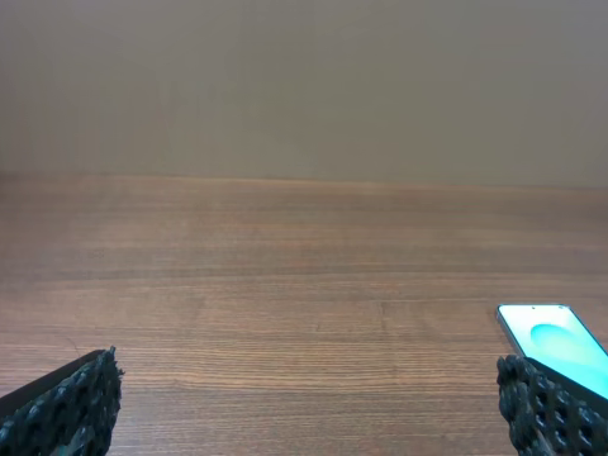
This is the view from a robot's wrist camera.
What is the lateral distance, with direction, from the gripper tips to the phone in centimeters?
19.7 cm to the right
How far forward, along the gripper's axis, is the phone from the tips of the jaws in centimeters?
approximately 20.1 cm
